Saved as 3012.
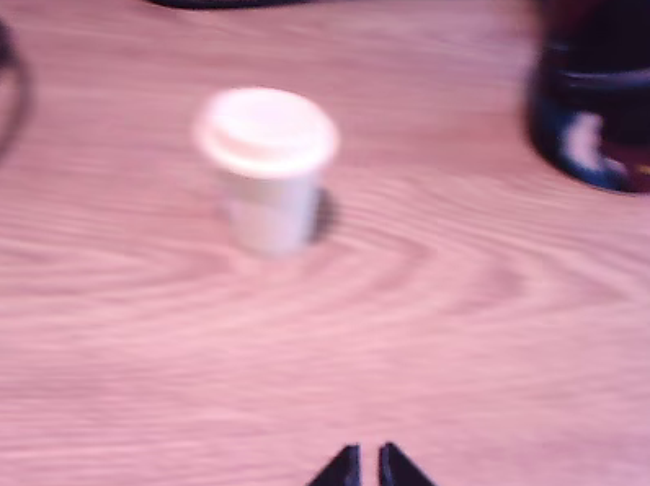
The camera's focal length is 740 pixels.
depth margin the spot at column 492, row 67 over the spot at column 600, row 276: 9.8 centimeters
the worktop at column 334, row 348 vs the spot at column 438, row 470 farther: the worktop at column 334, row 348
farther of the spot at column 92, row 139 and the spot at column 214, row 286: the spot at column 92, row 139
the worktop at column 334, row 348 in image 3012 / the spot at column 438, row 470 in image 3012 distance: 4.5 centimeters
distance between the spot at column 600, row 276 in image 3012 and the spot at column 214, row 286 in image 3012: 12.0 centimeters
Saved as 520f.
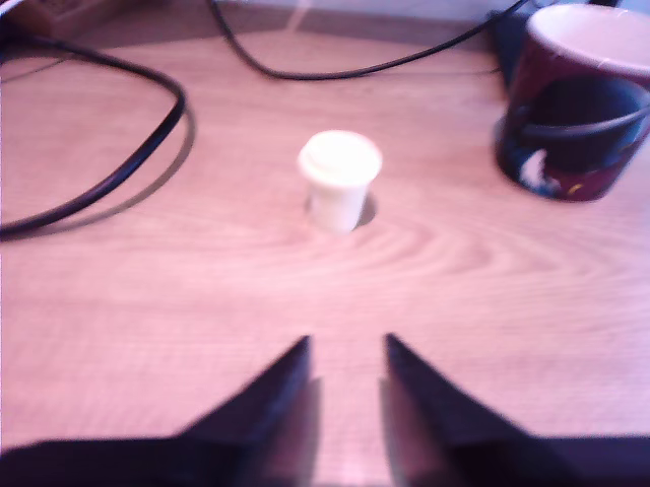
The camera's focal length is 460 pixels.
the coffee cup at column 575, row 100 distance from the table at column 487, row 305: 10.8 centimeters
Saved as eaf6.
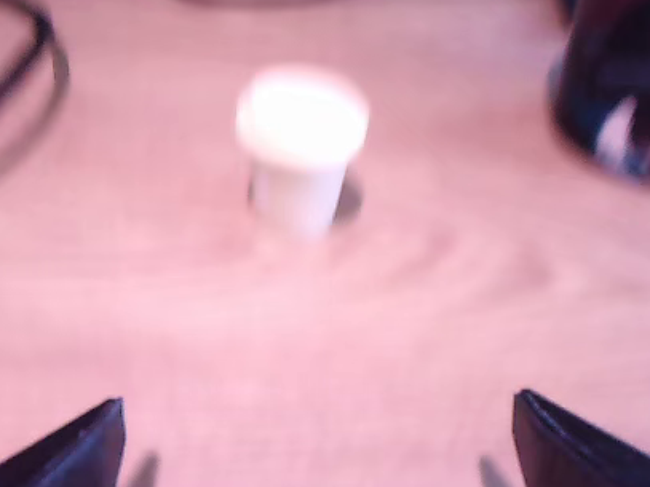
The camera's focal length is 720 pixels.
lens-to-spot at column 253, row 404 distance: 17.8 centimeters
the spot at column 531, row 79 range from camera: 31.1 centimeters
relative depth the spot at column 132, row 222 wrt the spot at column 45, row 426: 5.6 centimeters
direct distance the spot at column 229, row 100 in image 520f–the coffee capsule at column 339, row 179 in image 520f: 16.1 centimeters
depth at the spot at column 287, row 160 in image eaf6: 19.7 centimeters
